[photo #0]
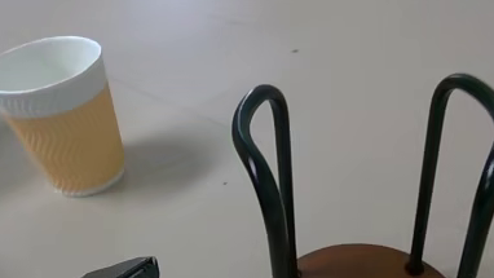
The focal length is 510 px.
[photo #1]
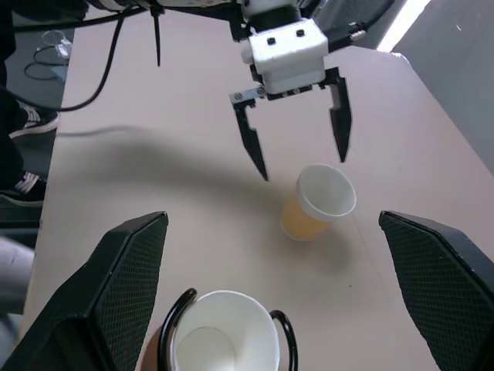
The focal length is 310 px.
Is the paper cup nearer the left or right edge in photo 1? right
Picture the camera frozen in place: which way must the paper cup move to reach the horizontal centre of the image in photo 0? right
